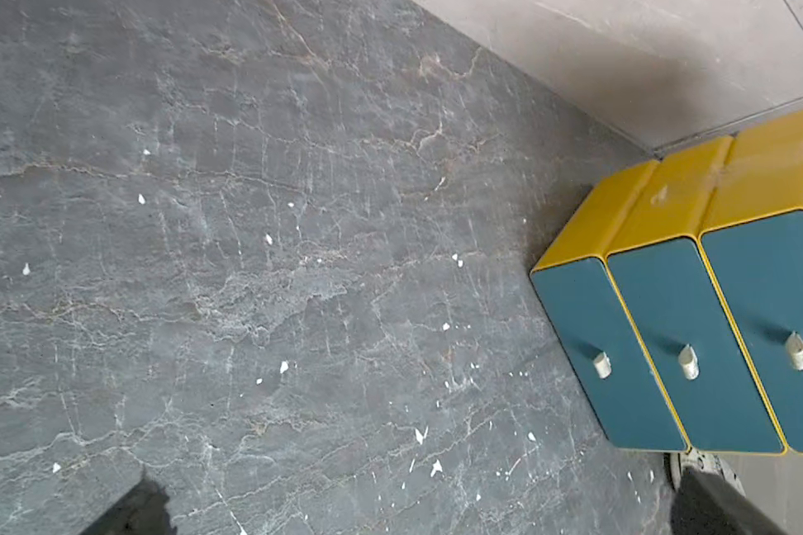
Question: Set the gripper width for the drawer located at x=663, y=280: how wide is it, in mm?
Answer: approx. 68 millimetres

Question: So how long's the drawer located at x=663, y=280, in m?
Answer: approx. 0.181 metres

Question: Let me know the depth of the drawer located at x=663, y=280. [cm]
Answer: approx. 42.7 centimetres

